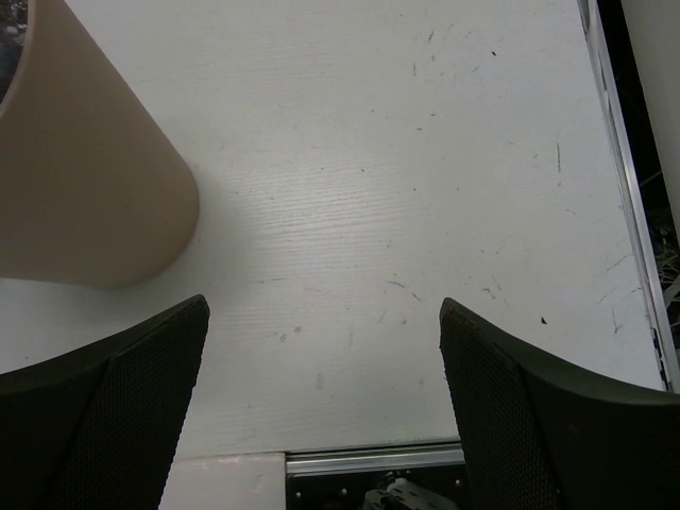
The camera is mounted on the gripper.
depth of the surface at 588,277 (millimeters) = 392
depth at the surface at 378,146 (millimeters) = 420
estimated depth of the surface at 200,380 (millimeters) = 381
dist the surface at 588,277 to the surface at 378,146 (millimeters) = 239
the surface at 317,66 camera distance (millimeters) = 438
